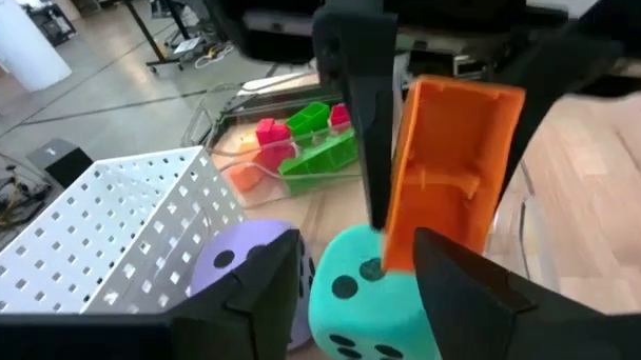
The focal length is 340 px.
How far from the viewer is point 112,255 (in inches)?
14.64

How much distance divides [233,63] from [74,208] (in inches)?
149.55

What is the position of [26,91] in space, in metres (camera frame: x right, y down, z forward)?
(-4.598, -1.396, 5.402)

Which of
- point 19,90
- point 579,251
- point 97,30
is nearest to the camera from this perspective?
point 579,251

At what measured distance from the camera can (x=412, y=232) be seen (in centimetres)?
12.4

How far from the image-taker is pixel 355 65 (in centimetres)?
12.0

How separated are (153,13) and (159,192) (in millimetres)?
5500

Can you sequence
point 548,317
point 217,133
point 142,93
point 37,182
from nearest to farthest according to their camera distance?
point 548,317, point 217,133, point 37,182, point 142,93

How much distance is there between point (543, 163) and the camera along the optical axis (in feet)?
1.125

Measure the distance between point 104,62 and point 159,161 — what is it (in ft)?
19.650

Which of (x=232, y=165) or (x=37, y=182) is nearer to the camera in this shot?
(x=232, y=165)

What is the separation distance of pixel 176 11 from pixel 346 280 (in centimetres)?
519.1

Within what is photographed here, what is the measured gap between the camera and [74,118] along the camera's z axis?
392.8 centimetres

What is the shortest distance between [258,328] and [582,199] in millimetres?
340

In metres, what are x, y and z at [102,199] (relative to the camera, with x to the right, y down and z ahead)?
(-0.234, 0.021, 0.368)

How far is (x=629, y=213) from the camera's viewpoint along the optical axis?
0.905 ft

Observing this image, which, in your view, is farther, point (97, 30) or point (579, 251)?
point (97, 30)

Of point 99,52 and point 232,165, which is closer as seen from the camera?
point 232,165

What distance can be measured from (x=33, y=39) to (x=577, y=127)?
6.385 m

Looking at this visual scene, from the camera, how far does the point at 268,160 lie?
445mm

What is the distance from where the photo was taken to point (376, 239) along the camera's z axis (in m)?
0.231

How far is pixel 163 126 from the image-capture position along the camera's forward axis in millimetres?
3073

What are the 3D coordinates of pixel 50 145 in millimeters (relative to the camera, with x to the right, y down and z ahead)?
(-2326, -295, 2958)
